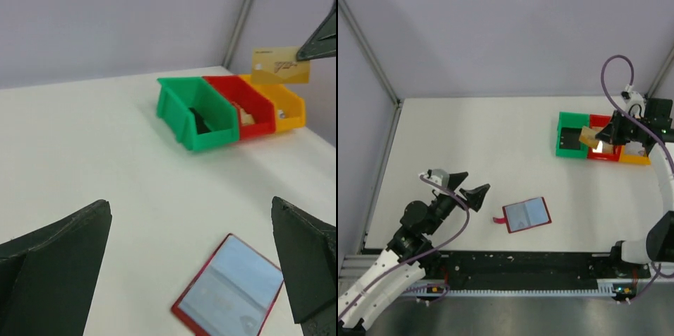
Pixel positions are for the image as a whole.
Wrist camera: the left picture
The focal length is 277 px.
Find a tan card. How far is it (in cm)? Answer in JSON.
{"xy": [281, 65], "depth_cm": 40.7}
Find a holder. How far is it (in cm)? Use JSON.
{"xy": [230, 289], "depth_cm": 36.3}
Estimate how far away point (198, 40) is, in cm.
85.0
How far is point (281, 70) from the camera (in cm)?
40.9
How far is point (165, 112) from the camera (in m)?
0.607
